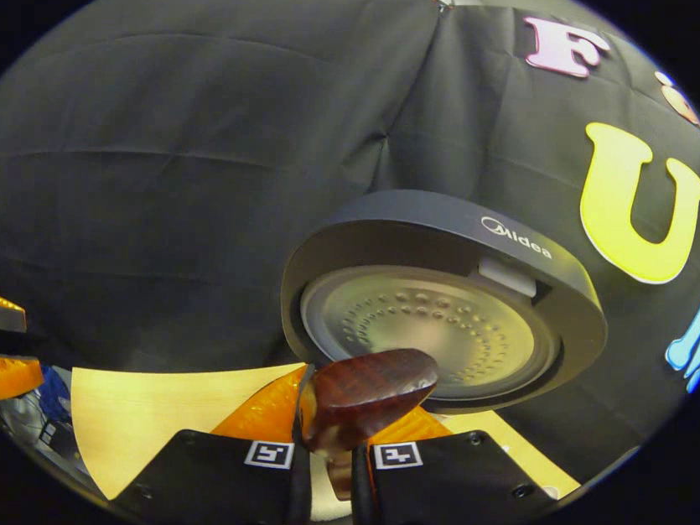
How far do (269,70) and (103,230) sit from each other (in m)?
0.857

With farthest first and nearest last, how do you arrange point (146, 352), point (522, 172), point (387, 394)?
point (146, 352) > point (522, 172) > point (387, 394)

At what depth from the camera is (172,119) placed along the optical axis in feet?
1.905

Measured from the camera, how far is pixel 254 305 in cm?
107.4

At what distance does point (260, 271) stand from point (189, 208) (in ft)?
1.264

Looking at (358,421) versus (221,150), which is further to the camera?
(221,150)

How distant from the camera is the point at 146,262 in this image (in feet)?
2.368

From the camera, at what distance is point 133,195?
60.4 cm

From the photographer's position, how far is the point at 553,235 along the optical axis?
1.621 feet

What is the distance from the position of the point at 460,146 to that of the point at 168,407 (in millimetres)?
897

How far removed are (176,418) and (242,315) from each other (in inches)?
32.76

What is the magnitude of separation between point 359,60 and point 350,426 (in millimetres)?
960

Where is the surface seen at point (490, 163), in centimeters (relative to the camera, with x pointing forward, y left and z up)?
(54.7, -34.7, 26.9)

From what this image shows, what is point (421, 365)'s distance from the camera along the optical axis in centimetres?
6.8

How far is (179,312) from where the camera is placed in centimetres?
89.4

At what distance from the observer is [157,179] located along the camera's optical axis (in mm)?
645

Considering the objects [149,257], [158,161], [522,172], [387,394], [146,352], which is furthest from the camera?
[146,352]

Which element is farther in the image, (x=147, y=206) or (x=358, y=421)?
(x=147, y=206)

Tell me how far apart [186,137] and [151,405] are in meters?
0.841

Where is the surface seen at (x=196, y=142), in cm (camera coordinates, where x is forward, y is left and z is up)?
(68.5, 49.2, 44.6)

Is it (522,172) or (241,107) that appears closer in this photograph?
(522,172)

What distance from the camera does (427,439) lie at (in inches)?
2.72

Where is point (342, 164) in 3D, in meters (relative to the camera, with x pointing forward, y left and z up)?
(0.741, 0.019, 0.325)
